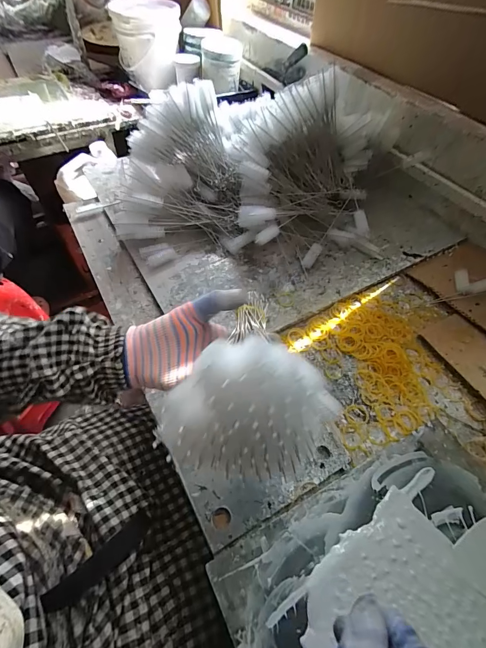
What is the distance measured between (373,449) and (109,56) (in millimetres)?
1388

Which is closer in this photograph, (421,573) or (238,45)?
(421,573)

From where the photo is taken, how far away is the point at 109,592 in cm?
37.0

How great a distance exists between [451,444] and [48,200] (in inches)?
55.87

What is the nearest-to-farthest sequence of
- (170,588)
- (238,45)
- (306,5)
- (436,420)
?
(170,588) → (436,420) → (306,5) → (238,45)

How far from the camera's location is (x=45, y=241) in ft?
5.082

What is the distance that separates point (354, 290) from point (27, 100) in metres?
0.991

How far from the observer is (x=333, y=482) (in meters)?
0.394

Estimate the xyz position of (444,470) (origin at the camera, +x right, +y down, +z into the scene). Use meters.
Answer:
(0.243, 0.177, 0.402)

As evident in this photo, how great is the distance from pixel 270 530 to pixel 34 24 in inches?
68.38

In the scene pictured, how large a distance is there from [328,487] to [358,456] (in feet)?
0.194

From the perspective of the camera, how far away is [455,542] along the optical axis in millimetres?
359

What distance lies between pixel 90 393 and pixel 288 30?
0.988 metres

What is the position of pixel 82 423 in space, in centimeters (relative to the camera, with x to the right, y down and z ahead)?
(-25.3, 15.6, 52.6)

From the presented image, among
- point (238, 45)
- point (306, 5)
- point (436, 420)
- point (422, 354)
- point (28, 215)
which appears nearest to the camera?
point (436, 420)

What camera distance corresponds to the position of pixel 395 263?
23.45 inches

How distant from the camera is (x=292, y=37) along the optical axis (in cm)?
83.5

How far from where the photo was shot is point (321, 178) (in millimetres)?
636

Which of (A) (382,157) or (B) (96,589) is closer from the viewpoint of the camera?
(B) (96,589)

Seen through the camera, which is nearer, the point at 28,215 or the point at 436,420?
the point at 436,420

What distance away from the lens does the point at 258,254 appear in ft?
1.999

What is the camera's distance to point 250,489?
0.388 m

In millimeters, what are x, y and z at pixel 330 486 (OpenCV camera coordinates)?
(103, 190, 392)
